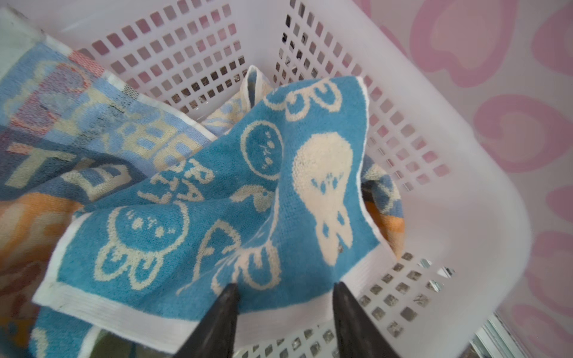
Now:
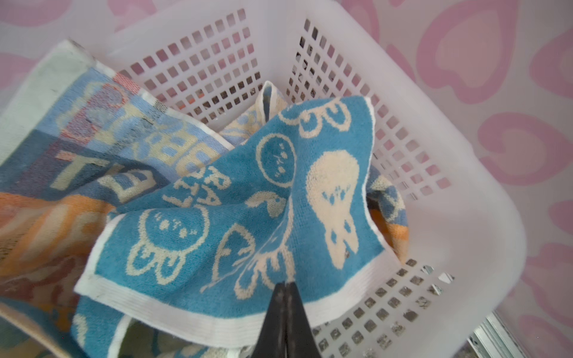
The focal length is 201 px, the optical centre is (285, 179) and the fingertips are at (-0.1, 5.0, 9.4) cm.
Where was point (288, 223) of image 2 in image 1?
[274, 216]
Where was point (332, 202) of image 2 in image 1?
[324, 191]
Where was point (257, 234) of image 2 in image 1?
[243, 231]
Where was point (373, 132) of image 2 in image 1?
[367, 113]
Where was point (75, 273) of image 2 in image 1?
[41, 280]
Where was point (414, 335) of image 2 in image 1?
[413, 336]
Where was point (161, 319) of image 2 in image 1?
[132, 329]
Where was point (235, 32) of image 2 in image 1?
[213, 10]
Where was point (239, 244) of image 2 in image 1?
[223, 242]
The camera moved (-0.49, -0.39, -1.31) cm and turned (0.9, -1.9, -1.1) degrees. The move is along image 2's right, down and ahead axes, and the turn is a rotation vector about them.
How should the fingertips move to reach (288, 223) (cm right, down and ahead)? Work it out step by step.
Match in image 1: (274, 216)
Lens distortion: small
Without the rotation = (274, 216) rotated by (-0.9, 1.9, 1.1) degrees = (280, 219)
Disparity in x = 280 - 288 = -8 px, too small to triangulate
Depth by eye ≈ 12.2 cm
Right of the camera ≈ 0.2 cm
Down from the camera ≈ 2.5 cm
From the fingertips = (right, down, depth) - fingertips = (0.2, 2.5, 12.2) - (-0.1, 5.0, 9.4) = (0.3, -2.5, 2.8) cm
Between the fingers? no
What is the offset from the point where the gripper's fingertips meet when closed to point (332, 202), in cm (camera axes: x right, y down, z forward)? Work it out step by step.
Match in image 1: (324, 191)
Lens distortion: small
Without the rotation = (324, 191) rotated by (-0.9, 1.9, 1.1) degrees = (331, 195)
Disparity in y = 195 - 202 = -7 px, too small to triangulate
Depth by eye ≈ 12.4 cm
Right of the camera ≈ 3.0 cm
Down from the camera ≈ 1.3 cm
From the fingertips = (right, down, depth) - fingertips = (3.0, 1.3, 12.4) - (-0.1, 5.0, 9.4) = (3.1, -3.7, 3.0) cm
Between the fingers? no
